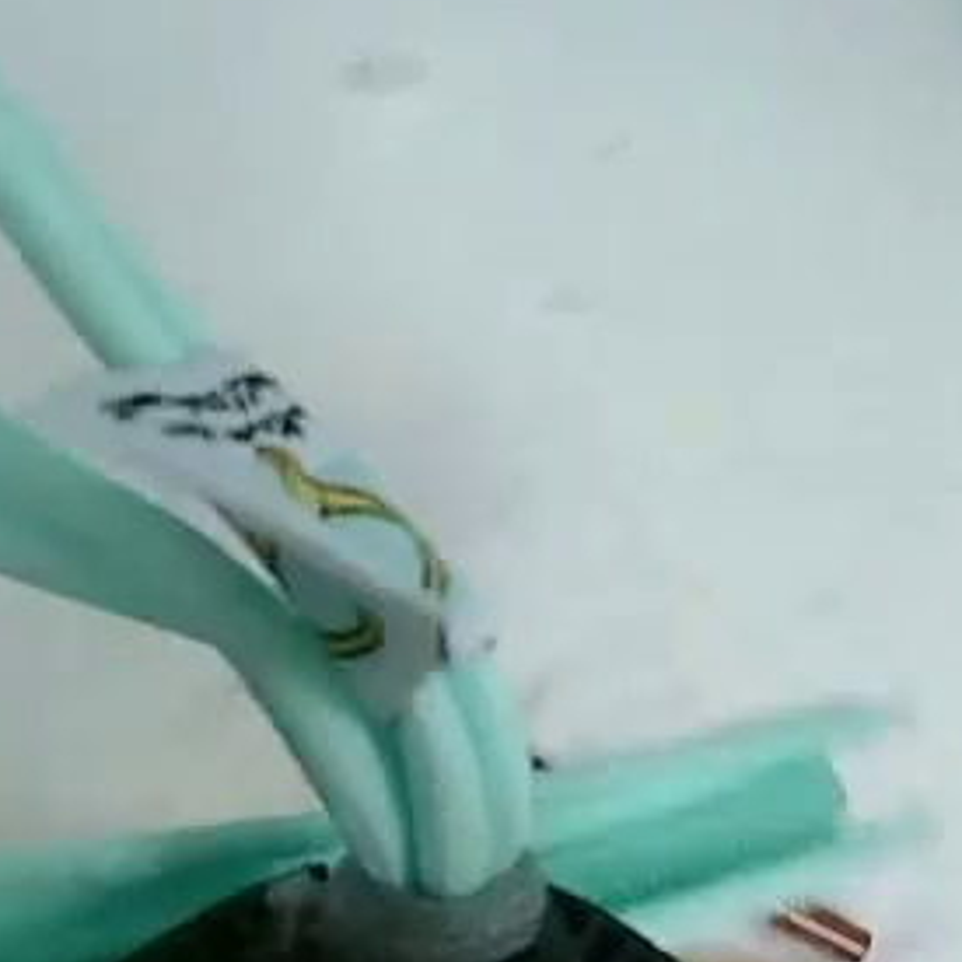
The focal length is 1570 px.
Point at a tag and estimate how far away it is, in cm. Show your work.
Position in the image: (211, 428)
Endpoints: (122, 371), (454, 657)
Span in pixels = sqrt((454 - 122)^2 + (657 - 371)^2) = 438 px
True span: about 3.4 cm
Distance from the camera = focal length * true span / span in pixels = 1570 * 3.4 / 438 = 12.2 cm
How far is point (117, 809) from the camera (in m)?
0.343
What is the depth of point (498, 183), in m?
0.413
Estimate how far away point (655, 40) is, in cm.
43.7
